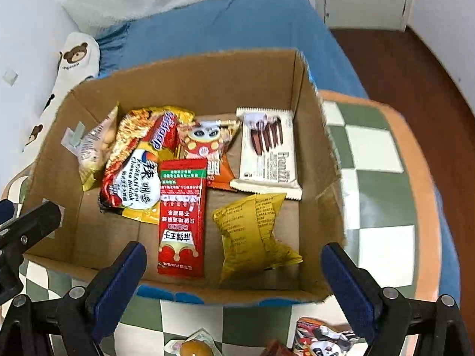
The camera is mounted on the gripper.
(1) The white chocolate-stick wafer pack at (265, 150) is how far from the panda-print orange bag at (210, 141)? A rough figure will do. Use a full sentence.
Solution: The actual distance between the panda-print orange bag at (210, 141) and the white chocolate-stick wafer pack at (265, 150) is close to 68 mm.
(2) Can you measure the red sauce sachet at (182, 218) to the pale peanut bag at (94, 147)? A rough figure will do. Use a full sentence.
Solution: From the red sauce sachet at (182, 218) to the pale peanut bag at (94, 147) it is 178 mm.
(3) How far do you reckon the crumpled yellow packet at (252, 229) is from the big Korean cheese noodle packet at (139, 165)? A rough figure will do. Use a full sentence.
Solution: A string stretched from the crumpled yellow packet at (252, 229) to the big Korean cheese noodle packet at (139, 165) would measure 165 mm.
